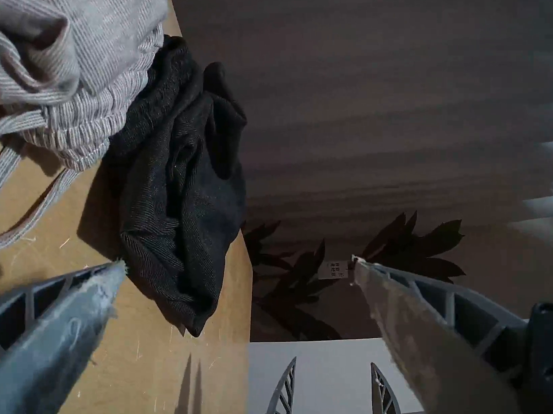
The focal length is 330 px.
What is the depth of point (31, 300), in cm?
7.3
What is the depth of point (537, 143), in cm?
117.6
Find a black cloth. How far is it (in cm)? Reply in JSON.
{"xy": [183, 191], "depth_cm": 26.6}
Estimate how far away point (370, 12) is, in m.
0.874
